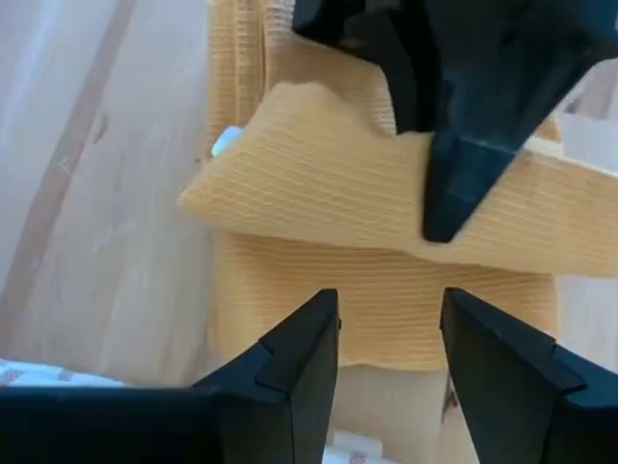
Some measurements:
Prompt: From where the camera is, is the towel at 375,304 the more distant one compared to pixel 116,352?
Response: no

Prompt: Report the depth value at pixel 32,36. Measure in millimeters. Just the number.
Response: 260

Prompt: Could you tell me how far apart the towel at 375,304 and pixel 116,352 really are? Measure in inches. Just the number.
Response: 5.3

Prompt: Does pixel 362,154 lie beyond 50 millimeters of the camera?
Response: yes

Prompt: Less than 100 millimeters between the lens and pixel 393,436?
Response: no

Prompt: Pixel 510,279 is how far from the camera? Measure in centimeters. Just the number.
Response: 18.1

